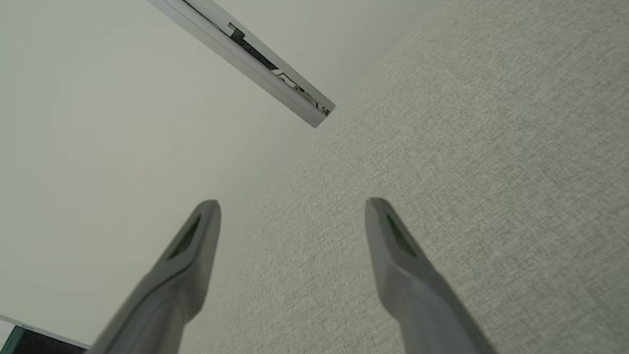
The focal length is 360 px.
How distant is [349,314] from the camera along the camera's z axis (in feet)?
0.722

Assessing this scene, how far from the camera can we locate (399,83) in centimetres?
34.0

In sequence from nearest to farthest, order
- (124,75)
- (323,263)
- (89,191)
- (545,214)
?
1. (545,214)
2. (323,263)
3. (124,75)
4. (89,191)

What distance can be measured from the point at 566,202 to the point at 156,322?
17.6 centimetres

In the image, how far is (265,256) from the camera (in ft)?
1.100

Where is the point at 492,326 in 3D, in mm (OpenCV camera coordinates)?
(78, 66, 161)

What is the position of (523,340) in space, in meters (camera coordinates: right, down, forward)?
(0.085, 0.067, 0.150)

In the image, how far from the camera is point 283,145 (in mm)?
762

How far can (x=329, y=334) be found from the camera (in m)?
0.223

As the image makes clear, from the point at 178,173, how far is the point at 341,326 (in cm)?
63.8

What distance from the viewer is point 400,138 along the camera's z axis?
0.925ft

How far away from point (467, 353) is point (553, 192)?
0.465 feet

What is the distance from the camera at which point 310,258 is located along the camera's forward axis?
0.278 m

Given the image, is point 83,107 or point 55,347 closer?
point 83,107

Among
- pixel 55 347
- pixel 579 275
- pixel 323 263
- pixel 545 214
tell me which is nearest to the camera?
pixel 579 275

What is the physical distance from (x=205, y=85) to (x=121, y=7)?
18.9 cm

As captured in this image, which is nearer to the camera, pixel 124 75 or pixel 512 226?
pixel 512 226

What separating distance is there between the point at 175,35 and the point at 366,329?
0.605 metres

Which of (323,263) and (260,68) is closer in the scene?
(323,263)

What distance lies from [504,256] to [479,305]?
0.084 feet

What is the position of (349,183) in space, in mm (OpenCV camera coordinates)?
(28, 5, 299)

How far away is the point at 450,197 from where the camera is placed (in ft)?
0.702

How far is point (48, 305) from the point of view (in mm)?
923
